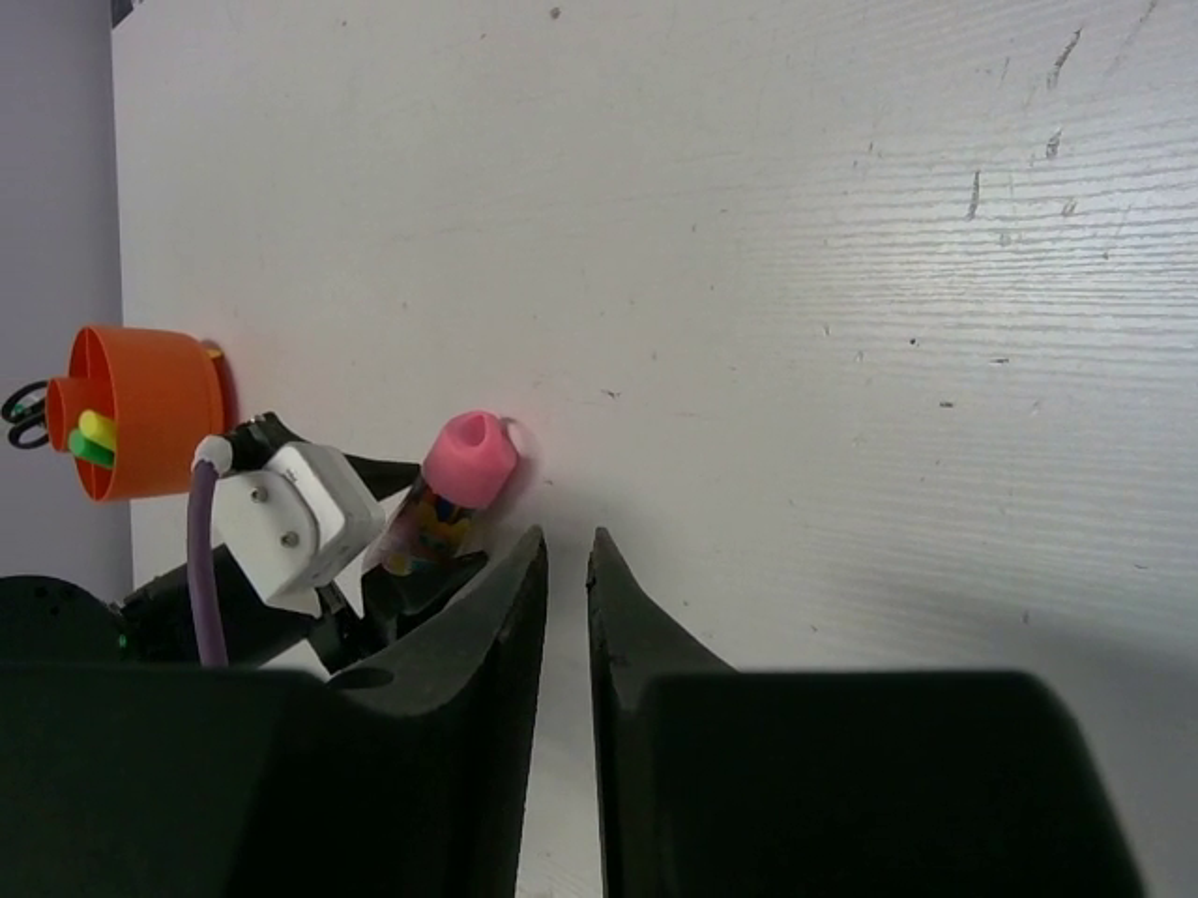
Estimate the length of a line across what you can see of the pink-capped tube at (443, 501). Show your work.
Actual size: about 3.7 cm
Edges: (413, 483), (471, 518)
Size in the image = sqrt((471 - 413)^2 + (518 - 483)^2) = 68 px
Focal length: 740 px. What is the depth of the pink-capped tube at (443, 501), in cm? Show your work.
Depth = focal length * actual size / size in the image = 740 * 3.7 / 68 = 40.3 cm
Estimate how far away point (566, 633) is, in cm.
38.0
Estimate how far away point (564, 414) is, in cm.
37.0
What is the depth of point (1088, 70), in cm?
21.5
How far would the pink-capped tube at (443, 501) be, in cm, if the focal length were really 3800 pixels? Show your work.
Depth = focal length * actual size / size in the image = 3800 * 3.7 / 68 = 206.8 cm
